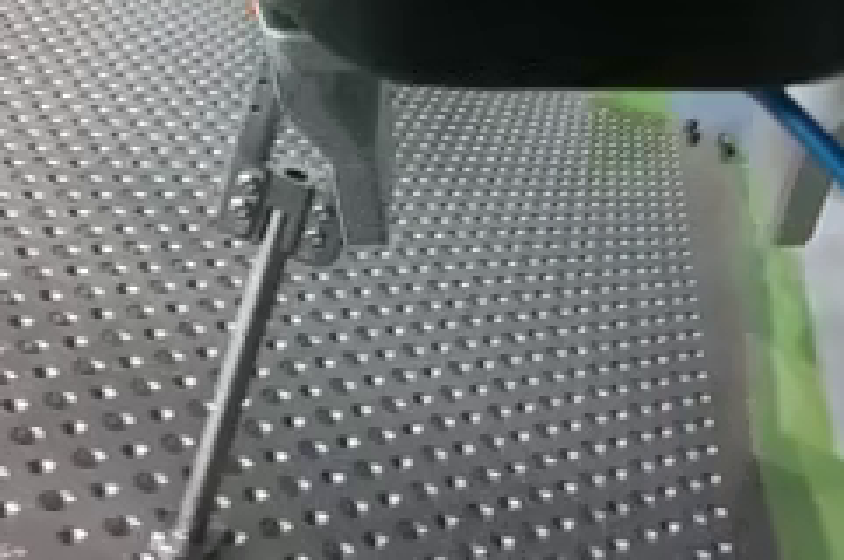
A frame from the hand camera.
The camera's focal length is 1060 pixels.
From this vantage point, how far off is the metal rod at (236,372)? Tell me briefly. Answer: I'd say 278 mm.
